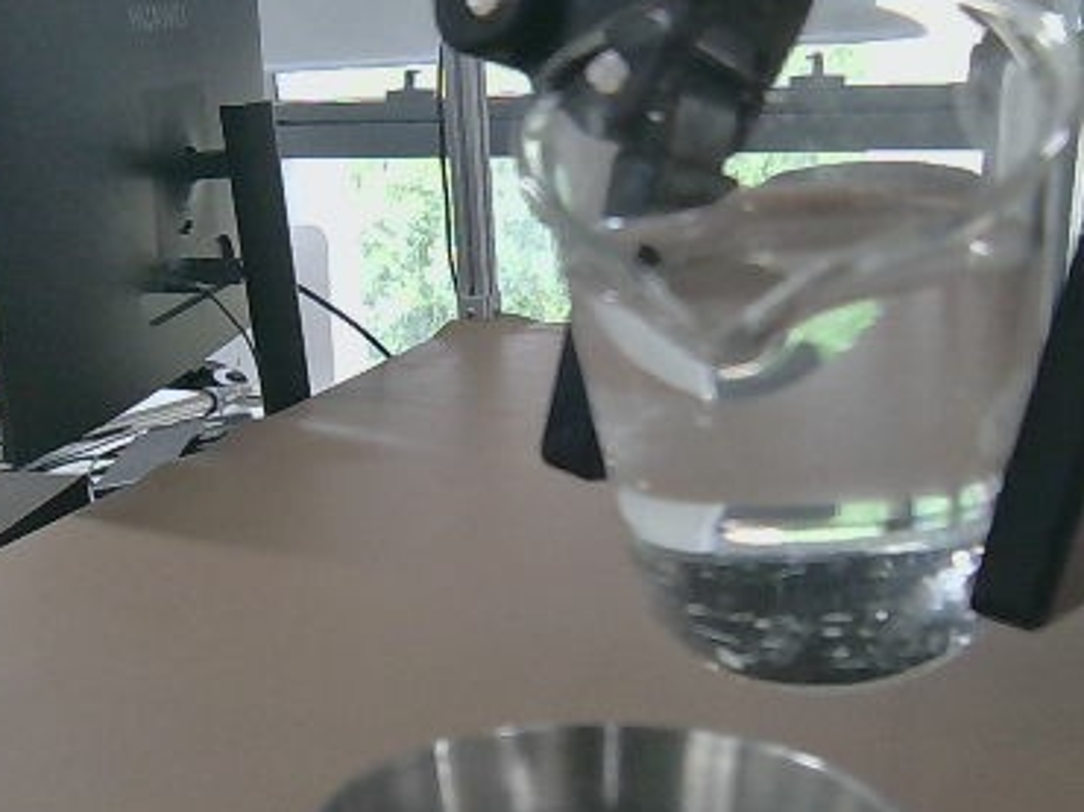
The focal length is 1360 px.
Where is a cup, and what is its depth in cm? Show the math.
Position in the image: (813, 259)
Endpoints: (568, 290), (1037, 342)
Span in the image = sqrt((1037 - 568)^2 + (342 - 290)^2) = 472 px
Physical span ≈ 4.7 cm
Distance from the camera = focal length * physical span / span in the image = 1360 * 4.7 / 472 = 13.5 cm
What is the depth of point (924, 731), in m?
0.566
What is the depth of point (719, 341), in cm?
13.9
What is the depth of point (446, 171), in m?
1.291
